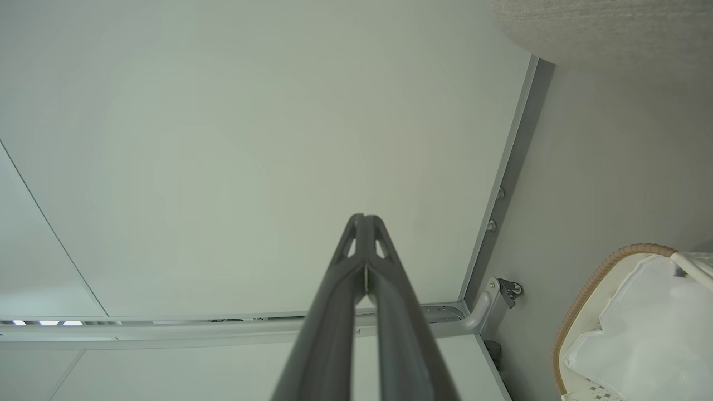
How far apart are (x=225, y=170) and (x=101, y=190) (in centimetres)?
30.5

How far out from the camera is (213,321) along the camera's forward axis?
33.91 inches

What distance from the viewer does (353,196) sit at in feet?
2.293

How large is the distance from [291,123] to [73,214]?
1.976 ft

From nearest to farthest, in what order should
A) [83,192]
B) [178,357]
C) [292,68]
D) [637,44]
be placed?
1. [637,44]
2. [292,68]
3. [83,192]
4. [178,357]

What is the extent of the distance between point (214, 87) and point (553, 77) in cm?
73.8

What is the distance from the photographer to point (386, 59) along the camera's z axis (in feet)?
1.797

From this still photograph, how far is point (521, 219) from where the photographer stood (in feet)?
2.353

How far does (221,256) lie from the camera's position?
756 mm

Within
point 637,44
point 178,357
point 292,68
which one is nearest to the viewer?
point 637,44

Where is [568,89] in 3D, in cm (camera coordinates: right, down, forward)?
(44.7, -23.2, 55.9)

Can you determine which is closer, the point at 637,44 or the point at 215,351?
the point at 637,44

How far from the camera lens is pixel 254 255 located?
76.4 cm

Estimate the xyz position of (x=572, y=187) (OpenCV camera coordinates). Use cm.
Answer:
(45.1, -2.6, 55.8)

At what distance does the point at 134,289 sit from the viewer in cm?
79.3

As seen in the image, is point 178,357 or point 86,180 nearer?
point 86,180

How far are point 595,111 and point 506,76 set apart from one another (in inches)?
7.10

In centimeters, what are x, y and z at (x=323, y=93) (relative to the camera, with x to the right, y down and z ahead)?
(-6.9, -22.4, 57.2)

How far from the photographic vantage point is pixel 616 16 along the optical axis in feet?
0.511

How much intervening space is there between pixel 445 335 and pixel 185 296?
79.2cm

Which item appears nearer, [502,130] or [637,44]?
[637,44]

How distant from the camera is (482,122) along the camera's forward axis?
2.048 feet

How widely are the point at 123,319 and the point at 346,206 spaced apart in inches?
32.19
